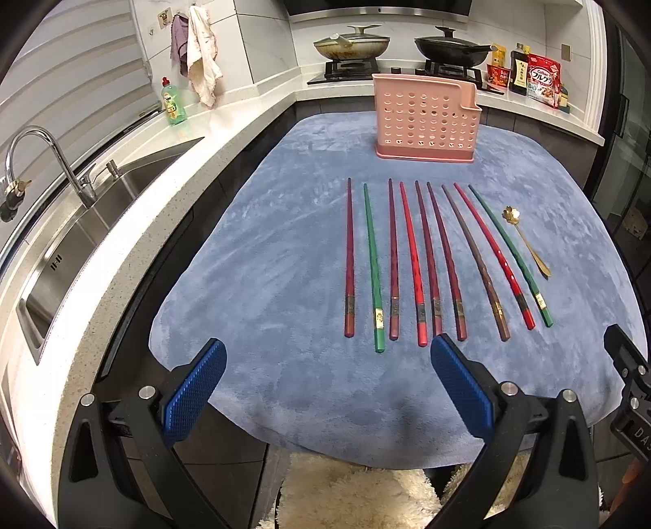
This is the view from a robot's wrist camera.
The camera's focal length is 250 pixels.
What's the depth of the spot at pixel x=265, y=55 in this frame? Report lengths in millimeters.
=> Close to 719 millimeters.
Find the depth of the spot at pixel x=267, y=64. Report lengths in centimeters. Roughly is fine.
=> That's 75 centimeters.
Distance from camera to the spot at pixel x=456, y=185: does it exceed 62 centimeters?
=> nope
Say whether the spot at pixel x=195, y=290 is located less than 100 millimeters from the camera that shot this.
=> nope
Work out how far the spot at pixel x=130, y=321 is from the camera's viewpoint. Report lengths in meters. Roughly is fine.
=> That's 0.24 meters.
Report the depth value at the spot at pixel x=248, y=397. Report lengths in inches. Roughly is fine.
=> Maybe 7 inches.
